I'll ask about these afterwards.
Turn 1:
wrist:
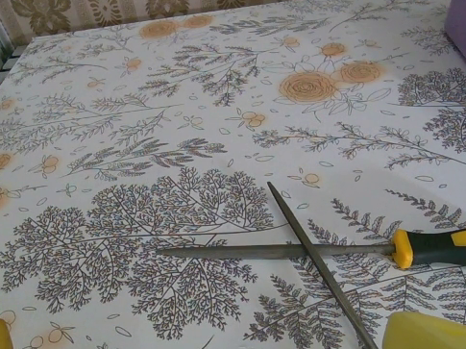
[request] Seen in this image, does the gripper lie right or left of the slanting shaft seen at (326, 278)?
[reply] left
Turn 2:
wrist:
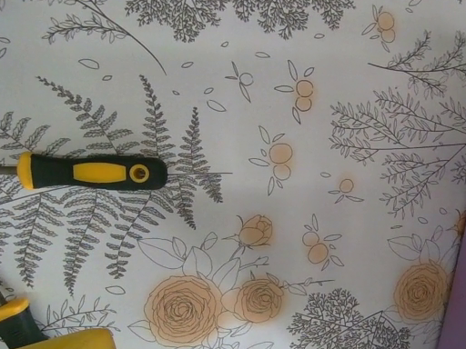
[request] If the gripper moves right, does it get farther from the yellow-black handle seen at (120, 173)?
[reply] yes
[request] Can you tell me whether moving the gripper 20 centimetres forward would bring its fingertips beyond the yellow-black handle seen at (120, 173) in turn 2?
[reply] yes
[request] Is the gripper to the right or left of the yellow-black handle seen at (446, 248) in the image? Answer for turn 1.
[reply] left
